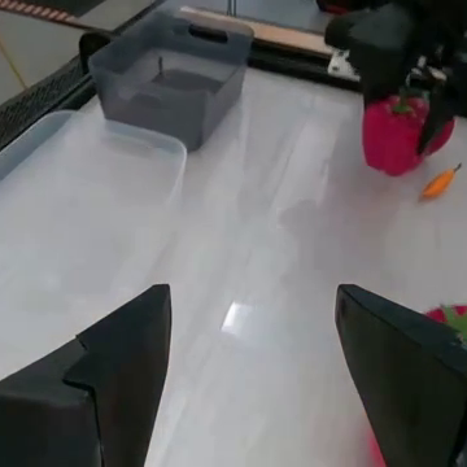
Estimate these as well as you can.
Question: In a coordinate system for this image where y increases upward, would the red pepper at pixel <393, 116> get a lower y value than the slender orange pepper at pixel <437, 187>?
Answer: No.

Question: Which direction, right or left, would the slender orange pepper at pixel <437, 187> travel in this view if relocated to the gripper's other side?
Answer: Left.

Question: If this photo were rotated 90 degrees clockwise, would the red pepper at pixel <393, 116> end up nearer the top or bottom?
Answer: Bottom.

